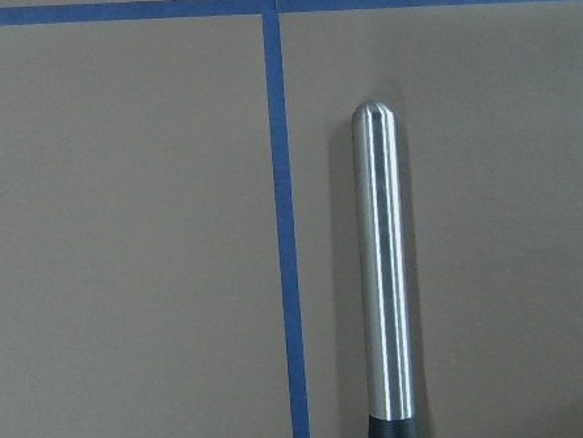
(1) What's the camera's distance to the surface at 307,400?
a) 189 millimetres b) 661 millimetres c) 354 millimetres d) 1236 millimetres
Solution: c
(2) Could you estimate how far the surface at 521,205 is from the camera?
a) 179 millimetres b) 371 millimetres c) 86 millimetres d) 41 millimetres
Solution: b
(3) If I'm looking through this camera, how far away is the surface at 233,404?
a) 347 millimetres b) 160 millimetres
Solution: a
(4) Depth to the surface at 67,411, please.
a) 163 millimetres b) 333 millimetres
Solution: b
(5) i need the depth for the surface at 191,4
a) 131 millimetres b) 339 millimetres c) 547 millimetres d) 211 millimetres
Solution: b
(6) What's the distance from my viewpoint to the surface at 344,141?
a) 1187 millimetres b) 649 millimetres c) 194 millimetres d) 354 millimetres
Solution: d
(7) Find the depth of the surface at 239,159.
a) 345 millimetres b) 1088 millimetres c) 195 millimetres d) 613 millimetres
Solution: a
(8) Between the surface at 307,400 and the surface at 344,141, how far is it?
a) 328 millimetres b) 150 millimetres
Solution: b
